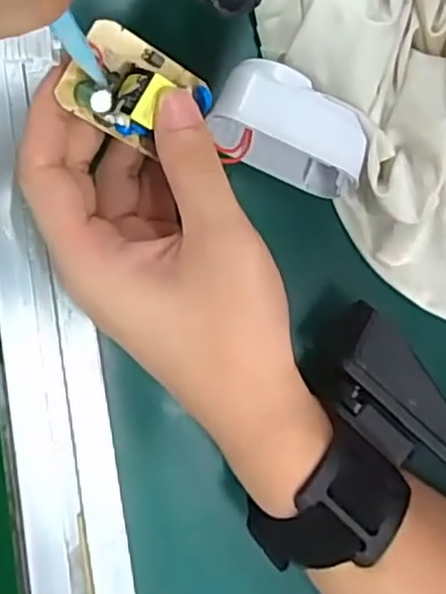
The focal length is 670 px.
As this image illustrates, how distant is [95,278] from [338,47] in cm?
14.4

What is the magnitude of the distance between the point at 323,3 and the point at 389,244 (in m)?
0.113

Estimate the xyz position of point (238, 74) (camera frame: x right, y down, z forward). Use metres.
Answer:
(0.007, -0.094, 0.270)

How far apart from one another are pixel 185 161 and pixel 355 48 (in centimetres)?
9.8

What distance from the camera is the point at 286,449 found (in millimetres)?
251

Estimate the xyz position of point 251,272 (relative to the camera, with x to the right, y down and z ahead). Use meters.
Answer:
(0.010, -0.011, 0.244)

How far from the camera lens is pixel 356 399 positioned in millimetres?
275

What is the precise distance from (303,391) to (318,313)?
2.68 inches

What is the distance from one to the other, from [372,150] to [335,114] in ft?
0.073

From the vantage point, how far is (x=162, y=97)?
237 mm

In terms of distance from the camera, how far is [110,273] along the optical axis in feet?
0.767

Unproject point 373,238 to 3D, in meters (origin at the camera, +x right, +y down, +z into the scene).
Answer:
(0.069, -0.029, 0.312)

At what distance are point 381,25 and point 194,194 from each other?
11.1 centimetres

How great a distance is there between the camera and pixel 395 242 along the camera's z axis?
31.0cm

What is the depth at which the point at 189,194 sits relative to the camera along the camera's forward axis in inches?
9.25

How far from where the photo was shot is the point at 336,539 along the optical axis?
0.255 meters

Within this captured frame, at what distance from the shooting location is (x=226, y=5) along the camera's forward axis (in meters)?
0.219

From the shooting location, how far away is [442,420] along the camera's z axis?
287 millimetres
